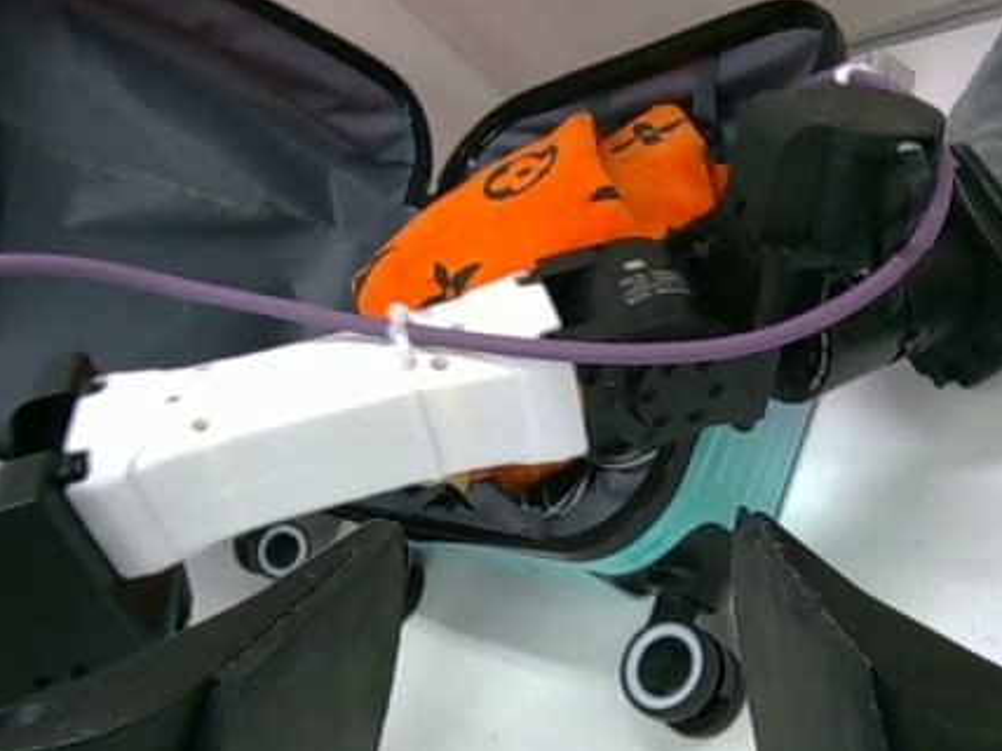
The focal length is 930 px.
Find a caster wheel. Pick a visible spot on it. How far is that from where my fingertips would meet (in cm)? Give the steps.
Where the fingertips would meet: pixel (568, 535), depth ≈ 14.9 cm
Caster wheel: pixel (681, 679), depth ≈ 48.3 cm
Ahead = object depth - fingertip depth = 48.3 - 14.9 = 33.4 cm
Right of the fingertips ≈ 4.7 cm
Down from the fingertips ≈ 11.8 cm
Straight-line distance = √(ahead² + right² + down²) = √(33.4² + 4.7² + 11.8²) = 35.7 cm
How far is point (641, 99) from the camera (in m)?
0.740
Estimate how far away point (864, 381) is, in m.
0.561
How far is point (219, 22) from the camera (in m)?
0.774
